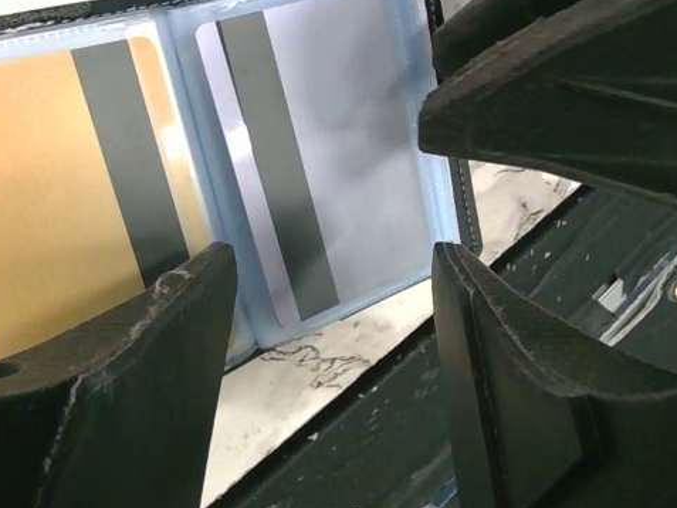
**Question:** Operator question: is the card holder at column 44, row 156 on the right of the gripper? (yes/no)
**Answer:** no

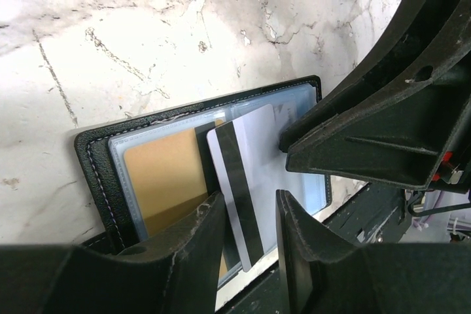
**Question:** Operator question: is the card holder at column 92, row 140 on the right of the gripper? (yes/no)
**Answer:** no

